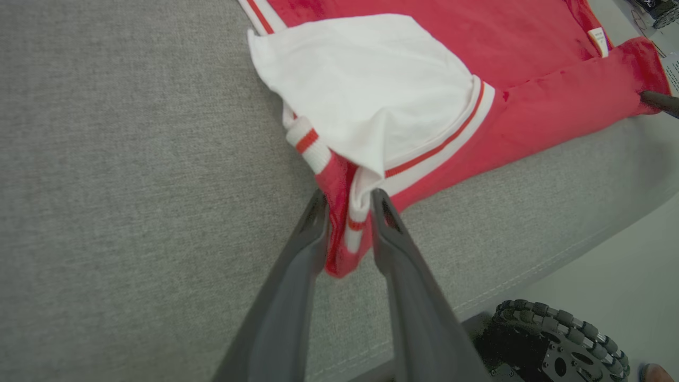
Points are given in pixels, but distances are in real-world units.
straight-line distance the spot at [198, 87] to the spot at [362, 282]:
13 centimetres
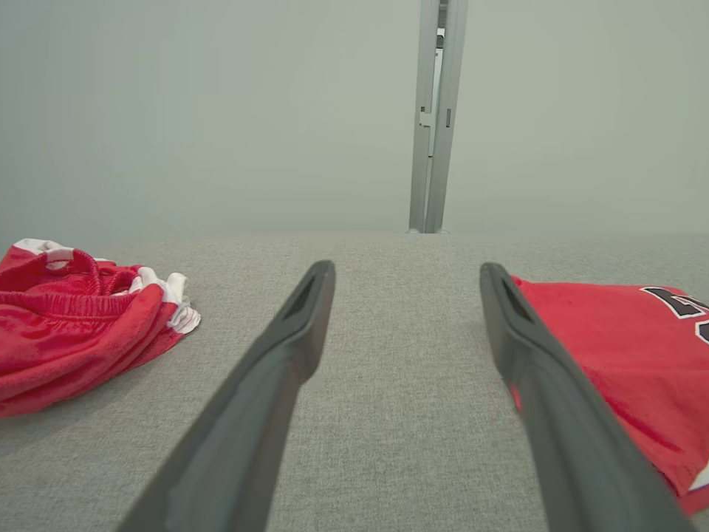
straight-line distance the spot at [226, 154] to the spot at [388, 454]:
69 centimetres
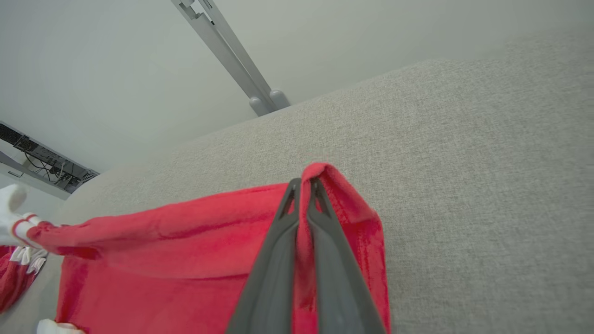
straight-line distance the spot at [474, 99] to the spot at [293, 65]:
45 centimetres
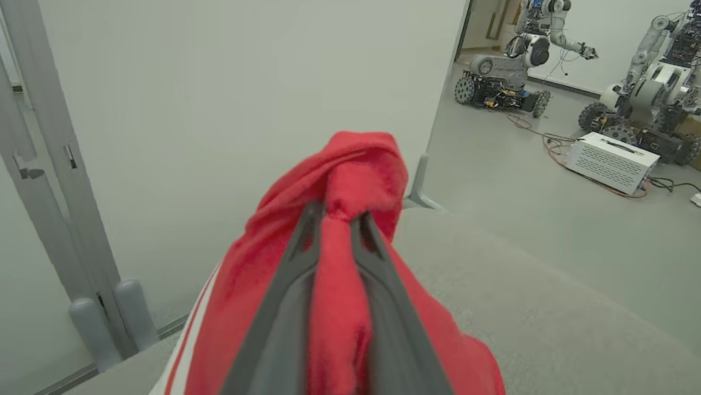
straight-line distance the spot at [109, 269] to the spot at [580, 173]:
209 centimetres
